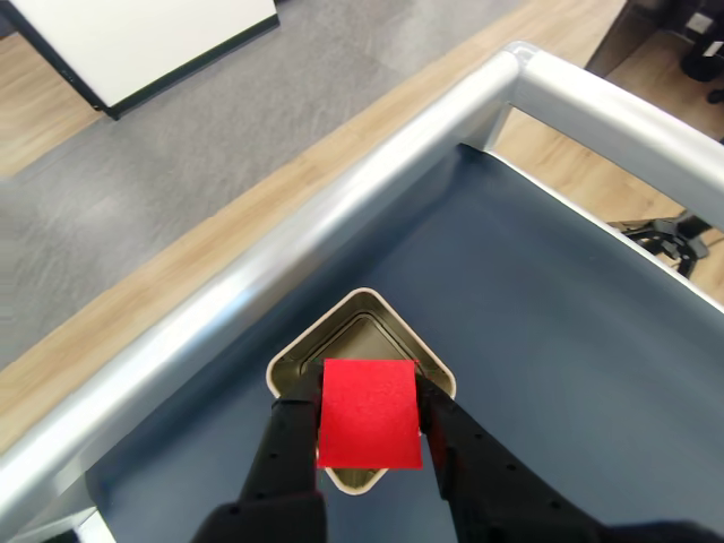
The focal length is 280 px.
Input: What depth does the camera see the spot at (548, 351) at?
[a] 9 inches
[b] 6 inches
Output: a
